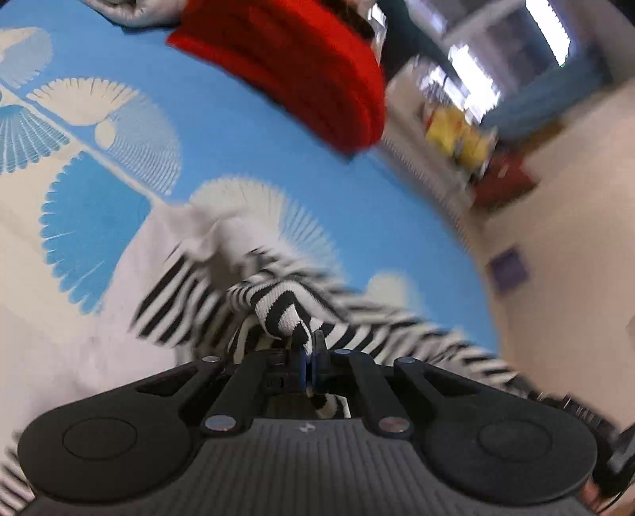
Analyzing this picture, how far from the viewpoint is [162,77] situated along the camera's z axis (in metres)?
0.384

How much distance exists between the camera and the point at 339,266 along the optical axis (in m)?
0.467

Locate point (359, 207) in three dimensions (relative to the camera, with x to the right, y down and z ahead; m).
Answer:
(0.105, -0.127, 0.622)

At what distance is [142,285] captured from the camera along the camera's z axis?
0.233 meters

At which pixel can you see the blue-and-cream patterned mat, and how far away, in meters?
[222,119], 0.443 meters

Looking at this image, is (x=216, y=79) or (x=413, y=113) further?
(x=413, y=113)

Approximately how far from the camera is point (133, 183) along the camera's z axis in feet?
0.898

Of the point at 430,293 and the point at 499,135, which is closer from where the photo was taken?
the point at 430,293

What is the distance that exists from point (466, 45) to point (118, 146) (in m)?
2.169

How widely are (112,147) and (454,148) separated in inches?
53.69

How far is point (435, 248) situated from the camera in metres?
0.859

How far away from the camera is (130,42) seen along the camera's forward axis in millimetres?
364

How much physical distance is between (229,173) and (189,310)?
0.727 feet

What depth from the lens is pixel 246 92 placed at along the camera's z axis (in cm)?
54.8

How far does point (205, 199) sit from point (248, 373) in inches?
11.82

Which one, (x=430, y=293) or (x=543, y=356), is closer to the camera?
(x=430, y=293)

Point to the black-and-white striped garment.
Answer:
[278, 310]

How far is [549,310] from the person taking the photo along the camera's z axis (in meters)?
1.087

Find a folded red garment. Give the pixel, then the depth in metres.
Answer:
[294, 68], 0.537 metres

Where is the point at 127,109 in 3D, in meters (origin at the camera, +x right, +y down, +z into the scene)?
(-0.251, -0.215, 0.306)
